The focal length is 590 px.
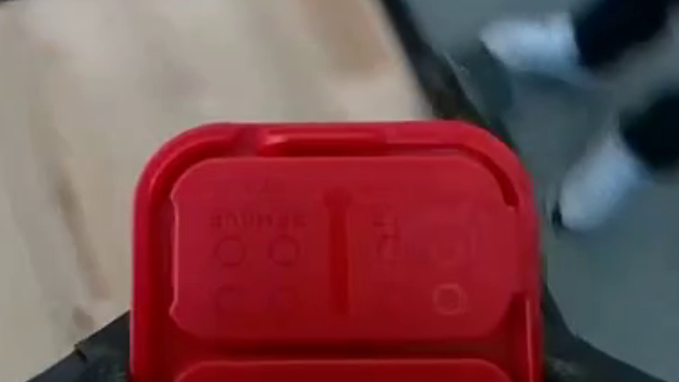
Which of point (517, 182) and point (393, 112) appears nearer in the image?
point (517, 182)

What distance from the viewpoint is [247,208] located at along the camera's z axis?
2.69 inches

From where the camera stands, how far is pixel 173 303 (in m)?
0.067

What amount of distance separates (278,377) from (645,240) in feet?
1.341

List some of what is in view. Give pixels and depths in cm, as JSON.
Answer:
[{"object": "red boxy tin", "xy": [341, 301], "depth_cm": 6.9}, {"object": "red lid", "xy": [341, 229], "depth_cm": 7.0}]

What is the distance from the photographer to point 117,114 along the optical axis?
1.139ft

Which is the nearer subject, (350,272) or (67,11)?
(350,272)

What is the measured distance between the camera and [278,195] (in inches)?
2.71

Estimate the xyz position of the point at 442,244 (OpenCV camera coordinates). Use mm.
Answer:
(12, 6, 71)

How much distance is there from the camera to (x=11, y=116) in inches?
13.07

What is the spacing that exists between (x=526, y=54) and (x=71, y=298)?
335mm

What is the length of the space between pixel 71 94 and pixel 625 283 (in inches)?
14.78

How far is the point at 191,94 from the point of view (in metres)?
0.360

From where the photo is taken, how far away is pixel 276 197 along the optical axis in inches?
2.70

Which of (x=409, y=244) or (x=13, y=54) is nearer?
(x=409, y=244)

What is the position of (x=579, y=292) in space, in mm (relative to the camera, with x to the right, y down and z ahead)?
(150, 65, 390)

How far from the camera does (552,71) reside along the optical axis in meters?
0.427
